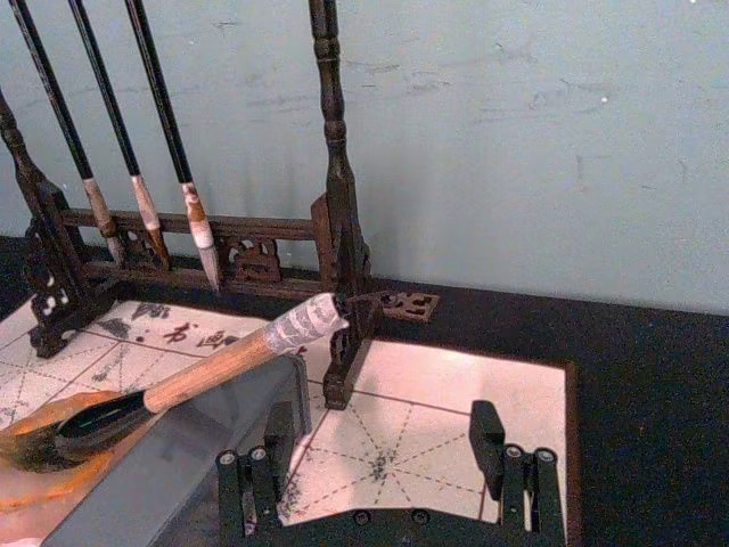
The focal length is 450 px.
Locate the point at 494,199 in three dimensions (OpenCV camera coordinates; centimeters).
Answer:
(10.5, -5.8, 35.4)

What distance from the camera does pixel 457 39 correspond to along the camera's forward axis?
0.999ft

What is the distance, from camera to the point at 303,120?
37.8 centimetres

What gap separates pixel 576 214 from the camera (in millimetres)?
338

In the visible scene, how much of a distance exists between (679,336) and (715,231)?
0.256ft

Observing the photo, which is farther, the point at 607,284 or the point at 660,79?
the point at 607,284

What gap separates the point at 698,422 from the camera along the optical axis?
0.257 metres

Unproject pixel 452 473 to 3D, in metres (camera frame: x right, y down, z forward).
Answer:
(0.050, 0.109, 0.243)

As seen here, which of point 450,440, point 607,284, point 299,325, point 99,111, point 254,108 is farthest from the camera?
point 99,111

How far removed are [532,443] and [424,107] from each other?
0.792 feet

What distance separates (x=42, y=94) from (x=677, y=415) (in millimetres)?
616

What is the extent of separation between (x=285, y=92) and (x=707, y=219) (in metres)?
0.330

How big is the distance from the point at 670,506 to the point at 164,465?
0.241 m

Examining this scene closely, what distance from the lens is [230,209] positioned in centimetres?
45.5

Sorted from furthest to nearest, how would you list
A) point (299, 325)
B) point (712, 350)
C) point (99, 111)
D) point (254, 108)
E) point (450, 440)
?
point (99, 111)
point (254, 108)
point (712, 350)
point (450, 440)
point (299, 325)

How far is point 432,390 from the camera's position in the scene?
296mm

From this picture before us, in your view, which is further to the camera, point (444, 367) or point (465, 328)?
point (465, 328)

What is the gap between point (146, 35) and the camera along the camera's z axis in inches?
9.45

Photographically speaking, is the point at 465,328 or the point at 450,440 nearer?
the point at 450,440

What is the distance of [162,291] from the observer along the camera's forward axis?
1.430ft

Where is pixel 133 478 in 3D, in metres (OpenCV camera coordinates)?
(-0.096, 0.086, 0.188)

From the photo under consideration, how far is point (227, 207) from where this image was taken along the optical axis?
45.5 centimetres

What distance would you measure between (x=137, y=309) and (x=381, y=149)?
0.873ft
